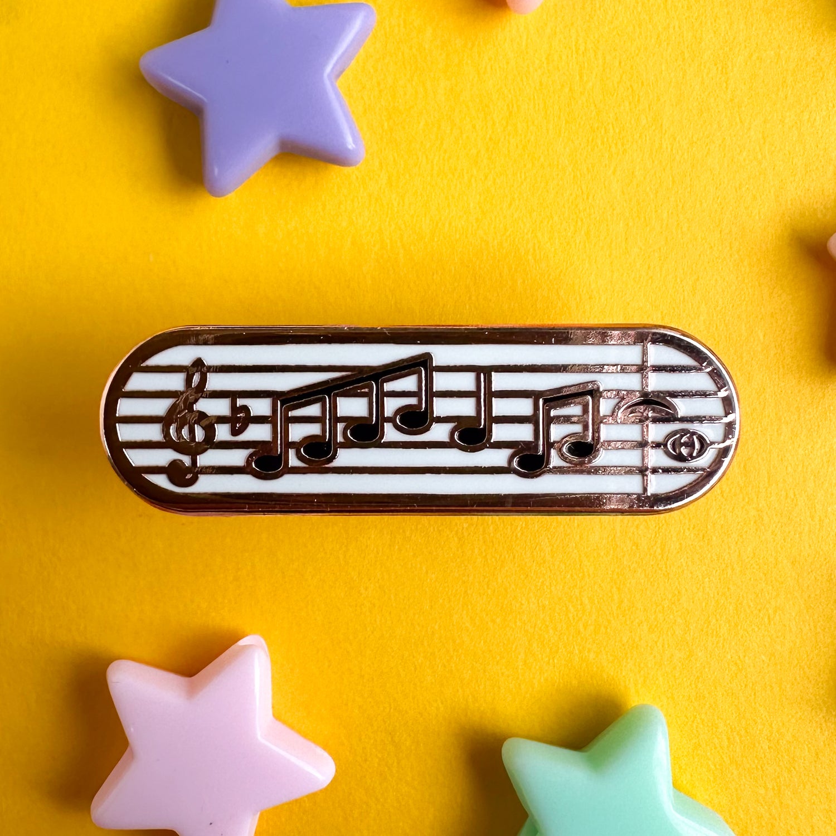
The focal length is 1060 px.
Prompt: Depth reading at the rose gold metal border?
1) 4 cm 2) 1 cm 3) 6 cm 4) 2 cm
Response: 3) 6 cm

Prompt: Before I go further, how long is the rose gold metal border in cm? Round it.
Response: 4 cm

